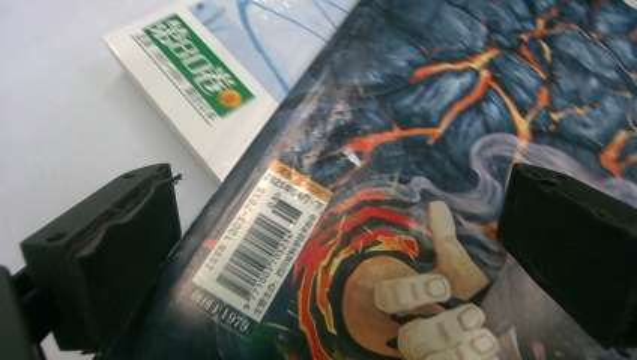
Give me the depth of the point at x=236, y=36. (in cm) No need to be exact. Just the number.

12

Estimate the distance from the camera to the point at x=153, y=156. (in cm) No need to be exact. Just the number.

12

The point at x=407, y=323 to the point at x=236, y=36, how far in cm? No need to be exact. Just the number.

11

Taking depth into account, what's the distance between the point at x=251, y=195 and the point at x=211, y=281 in cm? No need to be exact. Just the number.

3

